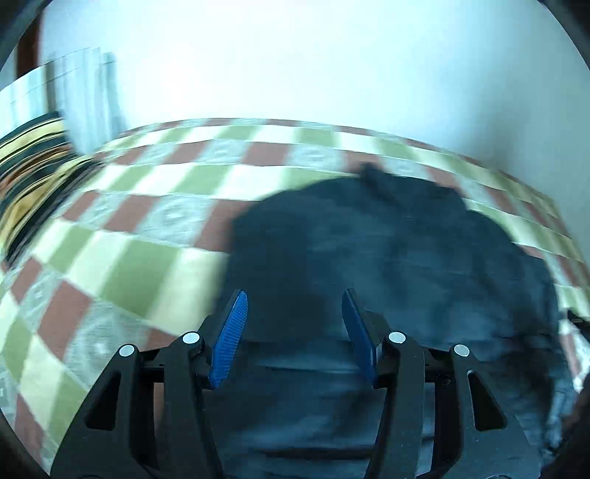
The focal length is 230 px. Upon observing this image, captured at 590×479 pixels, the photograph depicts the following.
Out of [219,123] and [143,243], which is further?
[219,123]

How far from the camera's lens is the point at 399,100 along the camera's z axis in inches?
20.50

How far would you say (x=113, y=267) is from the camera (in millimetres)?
233

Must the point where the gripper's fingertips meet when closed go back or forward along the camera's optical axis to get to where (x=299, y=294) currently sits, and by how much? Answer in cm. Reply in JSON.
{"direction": "forward", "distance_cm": 6.4}

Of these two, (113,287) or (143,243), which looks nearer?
(113,287)

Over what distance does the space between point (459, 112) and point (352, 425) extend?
78.9 cm

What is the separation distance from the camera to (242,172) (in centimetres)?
39.0

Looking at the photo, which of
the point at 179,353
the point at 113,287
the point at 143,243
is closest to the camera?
the point at 179,353

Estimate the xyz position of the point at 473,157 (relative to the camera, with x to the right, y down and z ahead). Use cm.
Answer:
(60.3, -27.1, 55.7)

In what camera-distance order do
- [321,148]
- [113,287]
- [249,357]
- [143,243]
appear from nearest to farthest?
1. [249,357]
2. [113,287]
3. [143,243]
4. [321,148]

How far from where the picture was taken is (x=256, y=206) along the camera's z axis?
11.66 inches

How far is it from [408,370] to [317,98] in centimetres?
68.3

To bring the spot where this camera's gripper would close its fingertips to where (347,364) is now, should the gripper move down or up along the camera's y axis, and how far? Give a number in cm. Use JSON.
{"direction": "down", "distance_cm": 5.9}

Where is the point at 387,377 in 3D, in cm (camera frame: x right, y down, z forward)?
(3.1, 4.8, 6.2)

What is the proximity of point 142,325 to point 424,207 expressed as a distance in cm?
40.6

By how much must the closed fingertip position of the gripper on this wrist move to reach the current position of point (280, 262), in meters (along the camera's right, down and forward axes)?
(-0.015, -0.011, 0.093)

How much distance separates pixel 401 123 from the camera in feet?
1.856

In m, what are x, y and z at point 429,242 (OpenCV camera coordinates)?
(0.167, 0.006, 0.250)

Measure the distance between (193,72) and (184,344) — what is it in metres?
0.811

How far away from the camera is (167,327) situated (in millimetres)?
192

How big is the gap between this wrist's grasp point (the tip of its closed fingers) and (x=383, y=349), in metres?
0.067

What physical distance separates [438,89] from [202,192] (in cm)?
68.6

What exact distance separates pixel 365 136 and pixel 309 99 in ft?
0.661

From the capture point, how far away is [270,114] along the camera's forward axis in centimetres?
62.7

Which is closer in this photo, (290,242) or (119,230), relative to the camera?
(290,242)

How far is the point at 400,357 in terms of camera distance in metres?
0.063

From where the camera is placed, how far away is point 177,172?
1.307ft
